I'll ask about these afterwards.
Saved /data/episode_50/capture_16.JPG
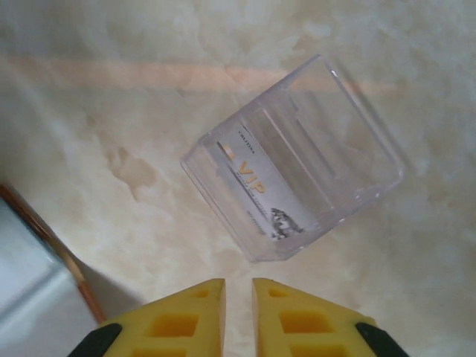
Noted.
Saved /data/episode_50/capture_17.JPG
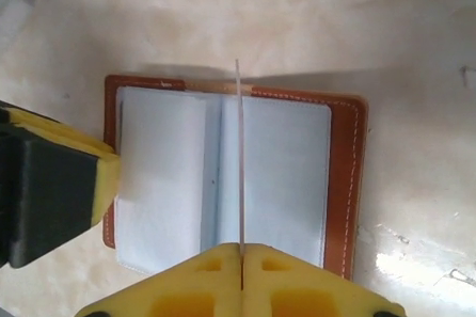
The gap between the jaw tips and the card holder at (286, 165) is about 10.0 cm.
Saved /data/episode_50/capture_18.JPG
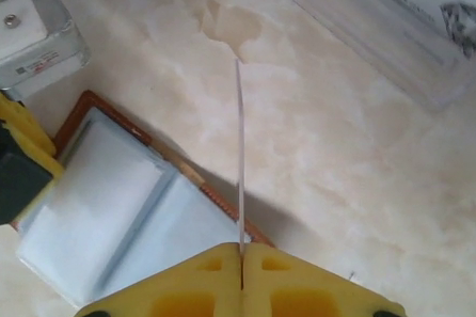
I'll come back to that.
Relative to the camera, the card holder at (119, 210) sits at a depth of 24.6 cm.
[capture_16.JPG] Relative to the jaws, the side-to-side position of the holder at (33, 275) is 15.3 cm left.
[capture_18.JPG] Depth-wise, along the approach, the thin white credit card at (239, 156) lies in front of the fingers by 13.8 cm.
